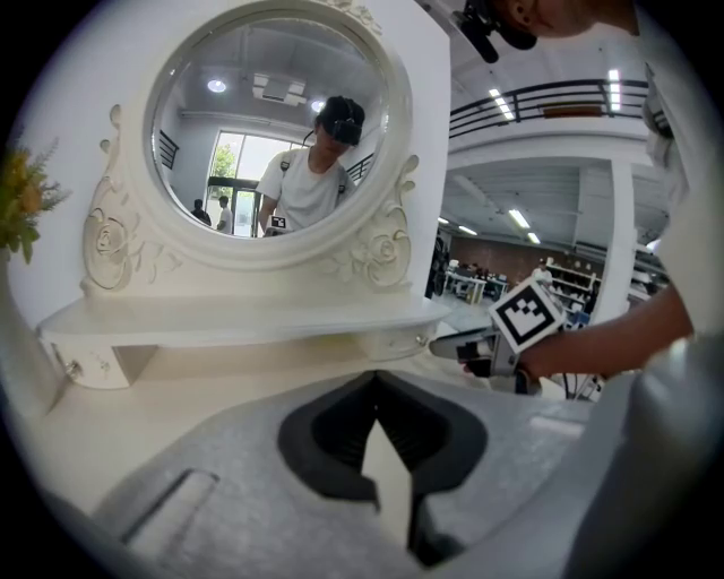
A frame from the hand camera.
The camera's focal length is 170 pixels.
3D dist the spot at pixel [403, 356] to the spot at pixel [490, 190] (centimeters): 400.7
the spot at pixel [377, 351] range from camera (centimeters): 27.7
the spot at pixel [313, 317] z distance from camera (centimeters): 23.3
depth gap the spot at pixel [490, 190] vs the spot at pixel [368, 210] (centimeters): 245.6
the spot at pixel [312, 234] behind the spot at pixel [507, 368] (depth) (centimeters): 10.1
camera-to-spot at pixel [403, 356] distance (centimeters): 29.9
the spot at pixel [313, 317] / the spot at pixel [368, 210] distance (centimeters): 21.1
